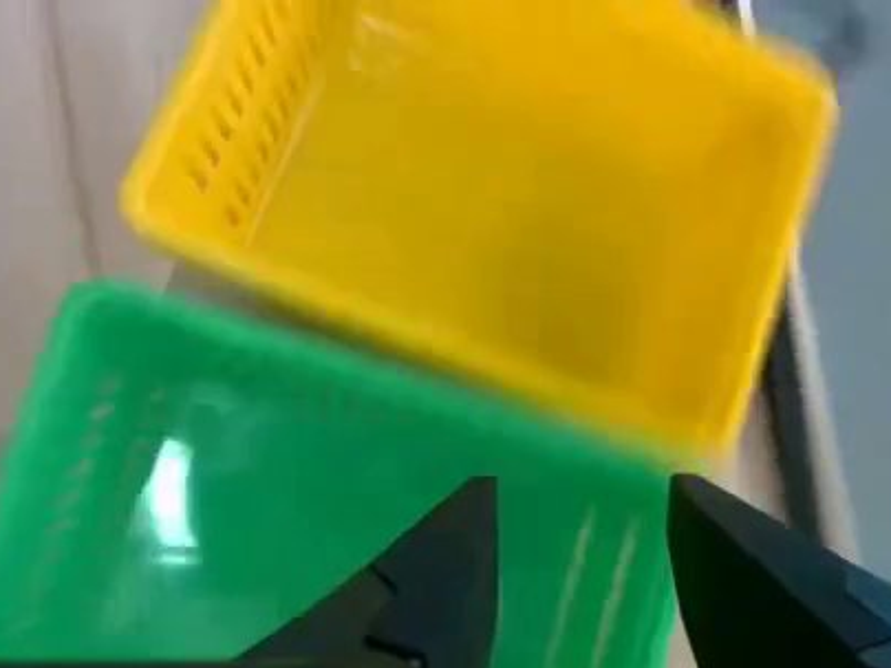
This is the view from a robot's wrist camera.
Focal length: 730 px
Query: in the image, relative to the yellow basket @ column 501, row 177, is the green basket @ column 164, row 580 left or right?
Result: Left.
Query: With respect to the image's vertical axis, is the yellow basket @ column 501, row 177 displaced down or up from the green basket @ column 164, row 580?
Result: Up.
